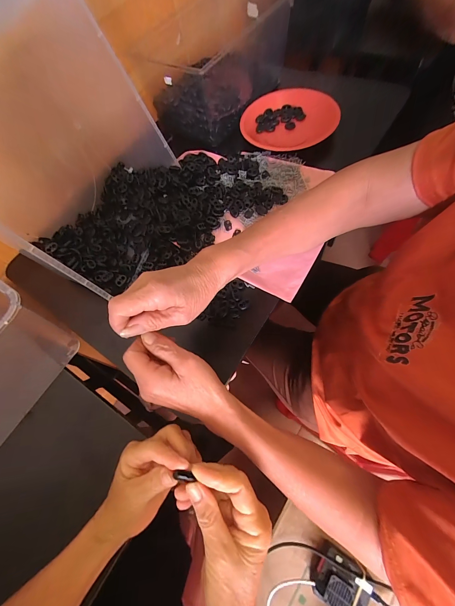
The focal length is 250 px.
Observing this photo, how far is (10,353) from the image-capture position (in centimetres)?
43.0

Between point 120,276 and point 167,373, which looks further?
point 120,276

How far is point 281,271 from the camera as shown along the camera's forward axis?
40.1cm

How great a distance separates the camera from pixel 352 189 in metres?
0.298

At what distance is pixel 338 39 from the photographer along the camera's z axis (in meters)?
0.671

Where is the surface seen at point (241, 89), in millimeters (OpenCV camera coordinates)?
(37, -559, 654)

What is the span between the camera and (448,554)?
0.562 ft

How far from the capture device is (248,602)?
0.199 m

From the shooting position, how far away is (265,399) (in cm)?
97.8

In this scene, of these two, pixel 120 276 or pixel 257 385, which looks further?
pixel 257 385

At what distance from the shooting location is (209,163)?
0.501 m

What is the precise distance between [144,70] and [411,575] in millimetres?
845

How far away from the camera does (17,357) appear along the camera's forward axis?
1.432 feet

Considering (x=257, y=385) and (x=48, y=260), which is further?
(x=257, y=385)

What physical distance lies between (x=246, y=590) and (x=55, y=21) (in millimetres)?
645

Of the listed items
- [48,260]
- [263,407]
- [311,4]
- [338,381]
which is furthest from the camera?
[263,407]

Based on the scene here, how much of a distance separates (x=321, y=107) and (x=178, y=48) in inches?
13.89

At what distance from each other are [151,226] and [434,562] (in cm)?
51.3

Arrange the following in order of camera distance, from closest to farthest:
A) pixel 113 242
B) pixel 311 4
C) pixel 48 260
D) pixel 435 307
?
pixel 435 307, pixel 48 260, pixel 113 242, pixel 311 4

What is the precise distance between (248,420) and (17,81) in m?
0.599

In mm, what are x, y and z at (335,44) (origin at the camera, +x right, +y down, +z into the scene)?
(295, -706, 681)

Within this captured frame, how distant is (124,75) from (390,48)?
0.629m

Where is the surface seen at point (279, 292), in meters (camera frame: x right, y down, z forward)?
(0.081, -0.017, 0.386)
